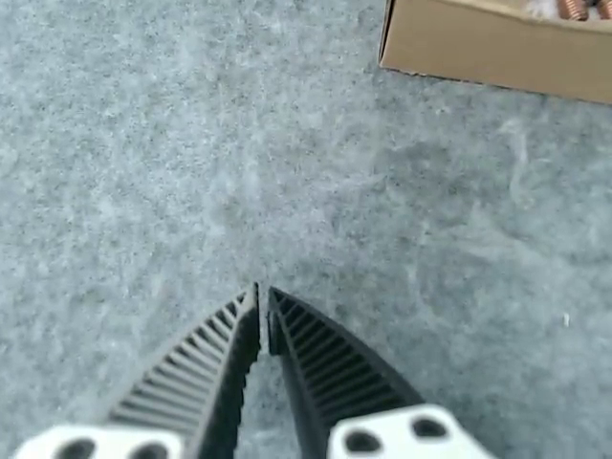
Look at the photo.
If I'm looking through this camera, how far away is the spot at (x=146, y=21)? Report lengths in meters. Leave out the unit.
0.196

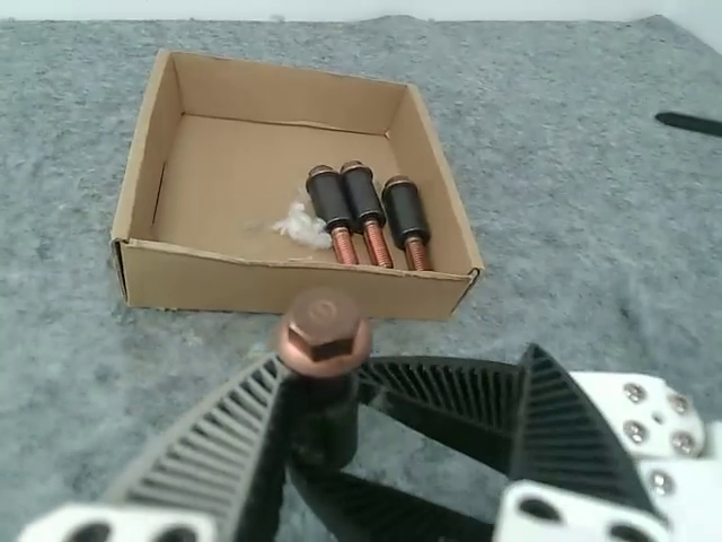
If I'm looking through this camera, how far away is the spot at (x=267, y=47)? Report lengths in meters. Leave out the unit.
0.427

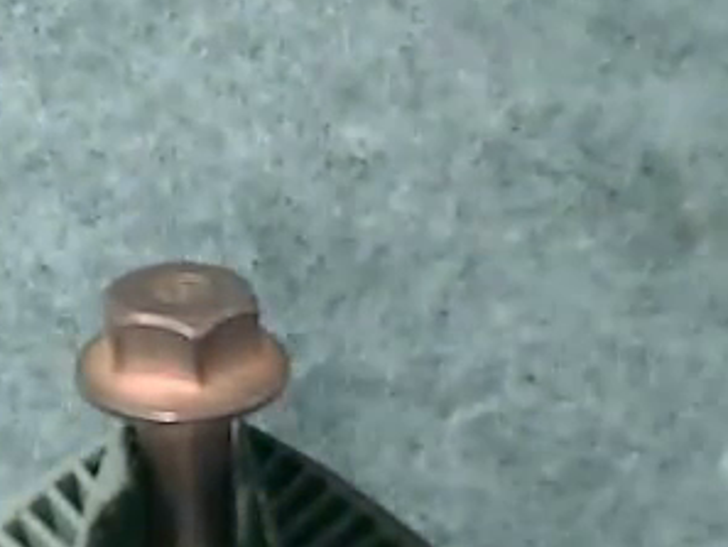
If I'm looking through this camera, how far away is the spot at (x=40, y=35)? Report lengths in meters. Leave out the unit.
0.146

